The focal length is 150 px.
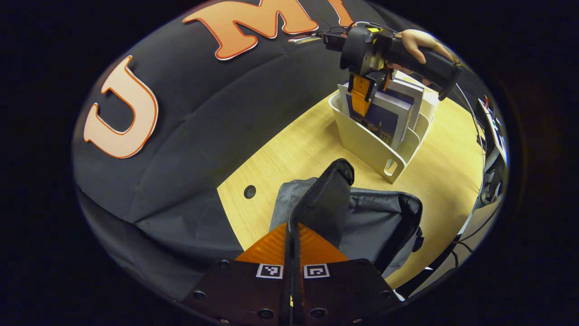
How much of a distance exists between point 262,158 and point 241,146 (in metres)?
0.106

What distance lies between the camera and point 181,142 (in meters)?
0.351

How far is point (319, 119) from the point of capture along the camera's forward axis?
542mm

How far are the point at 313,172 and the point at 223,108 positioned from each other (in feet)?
1.176

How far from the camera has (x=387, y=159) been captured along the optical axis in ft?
0.924

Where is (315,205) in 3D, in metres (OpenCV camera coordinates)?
(0.031, 0.050, 0.156)

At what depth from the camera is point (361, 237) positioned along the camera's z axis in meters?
0.290

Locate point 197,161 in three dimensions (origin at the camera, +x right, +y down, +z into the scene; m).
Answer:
(-0.322, -0.021, 0.441)

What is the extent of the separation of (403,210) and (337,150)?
11.81 inches

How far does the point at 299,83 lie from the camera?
1.419 ft

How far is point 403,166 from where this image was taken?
23.9 centimetres

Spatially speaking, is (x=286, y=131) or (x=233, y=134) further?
(x=286, y=131)

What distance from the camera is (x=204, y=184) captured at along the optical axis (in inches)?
21.26

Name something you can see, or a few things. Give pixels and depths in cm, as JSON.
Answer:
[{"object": "schoolbag", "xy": [370, 224], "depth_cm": 29.6}, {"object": "bookshelf", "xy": [368, 142], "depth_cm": 30.0}]

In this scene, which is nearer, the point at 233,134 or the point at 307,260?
the point at 307,260

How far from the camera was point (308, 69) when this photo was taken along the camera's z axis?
1.305 ft

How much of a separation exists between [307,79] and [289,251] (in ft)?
1.822

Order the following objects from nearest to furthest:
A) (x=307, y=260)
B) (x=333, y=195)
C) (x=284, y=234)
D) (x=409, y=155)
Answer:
(x=307, y=260) < (x=284, y=234) < (x=333, y=195) < (x=409, y=155)
